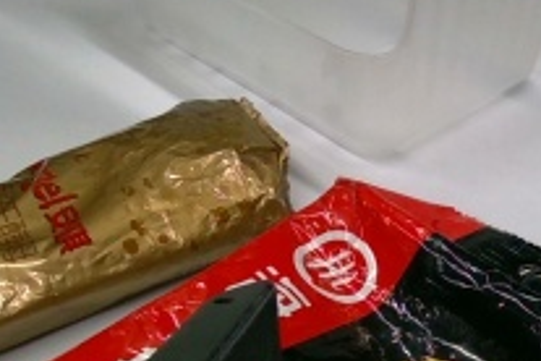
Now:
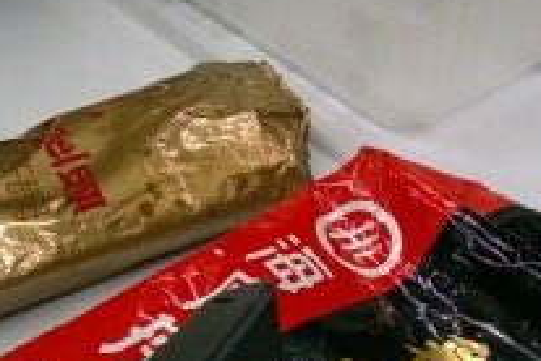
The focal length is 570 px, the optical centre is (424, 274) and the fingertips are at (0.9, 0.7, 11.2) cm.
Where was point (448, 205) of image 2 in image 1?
[419, 231]
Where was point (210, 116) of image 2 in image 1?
[191, 154]
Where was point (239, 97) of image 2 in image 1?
[219, 134]
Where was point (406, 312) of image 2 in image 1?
[381, 336]
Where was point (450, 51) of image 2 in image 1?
[424, 80]
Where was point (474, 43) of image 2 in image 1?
[447, 72]
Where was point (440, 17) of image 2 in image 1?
[412, 48]
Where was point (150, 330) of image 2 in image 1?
out of view
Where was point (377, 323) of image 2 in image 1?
[354, 347]
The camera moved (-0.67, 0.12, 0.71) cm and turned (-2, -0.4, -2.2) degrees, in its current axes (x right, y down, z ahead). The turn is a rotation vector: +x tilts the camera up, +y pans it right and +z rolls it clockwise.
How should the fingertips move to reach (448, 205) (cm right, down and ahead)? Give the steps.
In image 1: (419, 231)
Lens distortion: small
With the camera's turn undone = (419, 231) rotated by (2, 0.4, 2.2) degrees = (425, 211)
Disparity in x = 425 − 448 = -23 px
Pixels from centre = 425 − 424 = 1 px
Depth = (focal length × move right − pixels from centre × move ahead) / disparity = (570 × (-0.67) − 1 × 0.71) / (-23) = (-381.9 − 0.71) / (-23) = -382.61 / (-23) = 16.6 cm
Right of the camera = (x − centre x) × depth / focal length = (448 − 424) × 16.6 / 570 = 0.7 cm
Down from the camera = (y − centre y) × depth / focal length = (205 − 274) × 16.6 / 570 = -2.0 cm
Offset = (right, down, depth) − fingertips = (0.7, -2.0, 16.6) − (0.9, 0.7, 11.2) = (-0.2, -2.7, 5.4) cm
Is that point where the fingertips would close? no
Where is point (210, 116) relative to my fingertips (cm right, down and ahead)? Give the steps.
In image 1: (191, 154)
Lens distortion: small
With the camera's turn undone = (191, 154) rotated by (2, 0.4, 2.2) degrees = (199, 125)
Disparity in x = 199 − 210 = -11 px
Pixels from centre = 199 − 424 = -225 px
Depth = (focal length × move right − pixels from centre × move ahead) / disparity = (570 × (-0.67) − (-225) × 0.71) / (-11) = (-381.9 − (-159.75)) / (-11) = -222.15 / (-11) = 20.2 cm
Right of the camera = (x − centre x) × depth / focal length = (210 − 424) × 20.2 / 570 = -7.6 cm
Down from the camera = (y − centre y) × depth / focal length = (116 − 274) × 20.2 / 570 = -5.6 cm
Offset = (right, down, depth) − fingertips = (-7.6, -5.6, 20.2) − (0.9, 0.7, 11.2) = (-8.5, -6.3, 9.0) cm
Is that point where the fingertips would close? no
